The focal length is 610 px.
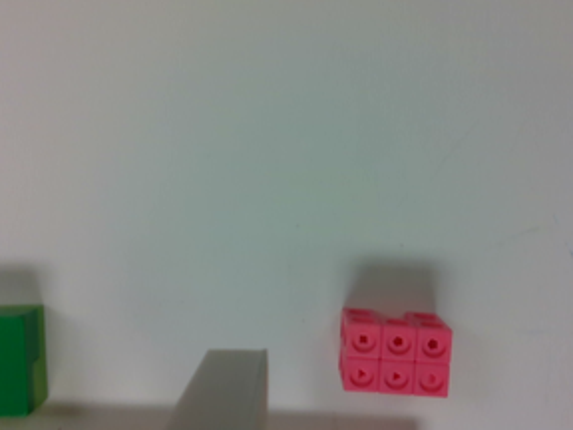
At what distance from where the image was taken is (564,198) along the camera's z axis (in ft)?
1.219

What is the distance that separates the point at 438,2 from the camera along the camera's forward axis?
1.192 feet

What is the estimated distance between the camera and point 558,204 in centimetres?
37.2

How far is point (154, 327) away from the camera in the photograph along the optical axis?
0.382m

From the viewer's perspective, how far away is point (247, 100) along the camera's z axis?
0.370m

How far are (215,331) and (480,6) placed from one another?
254 mm

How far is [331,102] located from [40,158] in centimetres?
17.9

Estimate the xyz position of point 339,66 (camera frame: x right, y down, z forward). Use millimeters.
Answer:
(32, -89, 367)

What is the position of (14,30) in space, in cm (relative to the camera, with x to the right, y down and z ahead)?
(-16.1, -11.0, 36.8)

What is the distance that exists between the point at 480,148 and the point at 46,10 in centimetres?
27.2

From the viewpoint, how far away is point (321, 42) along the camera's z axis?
36.6 cm

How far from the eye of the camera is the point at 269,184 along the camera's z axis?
374 mm

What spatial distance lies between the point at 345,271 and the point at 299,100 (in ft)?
0.357

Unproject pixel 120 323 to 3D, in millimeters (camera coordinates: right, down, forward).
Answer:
(-103, 67, 382)

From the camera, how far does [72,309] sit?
382 mm

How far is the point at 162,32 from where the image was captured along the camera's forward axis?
14.45 inches

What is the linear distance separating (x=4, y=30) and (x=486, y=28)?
0.287 m

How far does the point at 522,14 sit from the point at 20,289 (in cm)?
34.6
